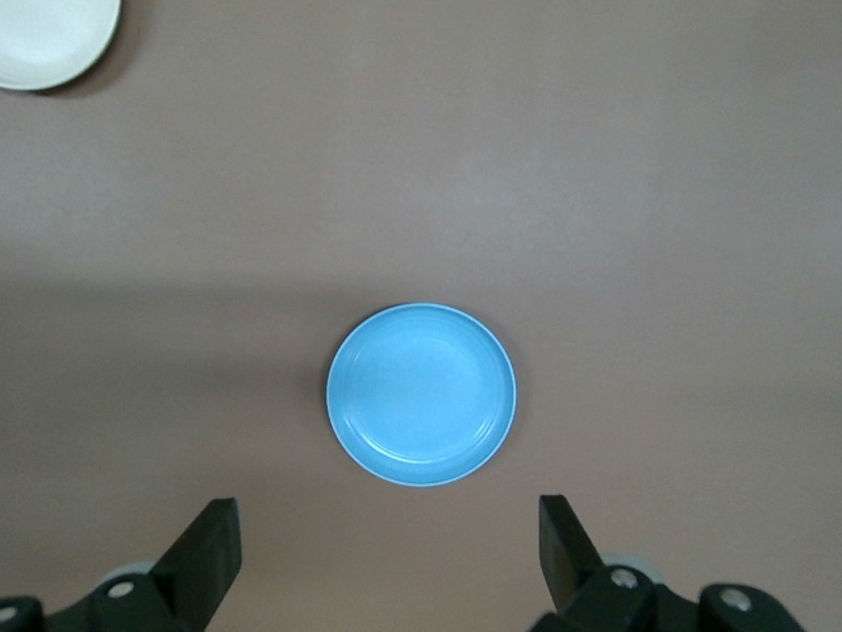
aim check on the blue plate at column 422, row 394, tolerance 3 cm
(yes/no)
no
Please report the distance between the lens and the blue plate. Report lengths in centimetres. Use a full sentence.
The blue plate is at a depth of 54.6 cm.
